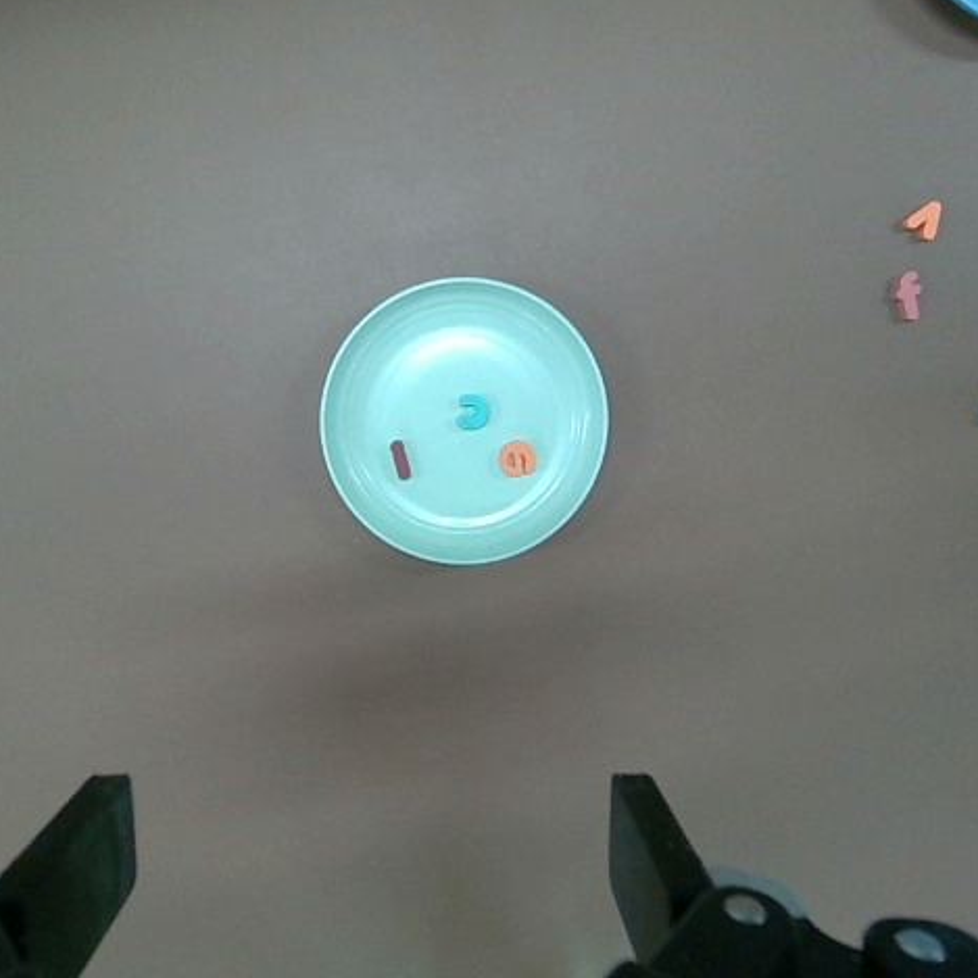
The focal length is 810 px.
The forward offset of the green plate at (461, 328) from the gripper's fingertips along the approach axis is 16 inches.
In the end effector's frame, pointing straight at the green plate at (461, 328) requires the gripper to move up.
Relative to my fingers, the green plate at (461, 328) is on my right.
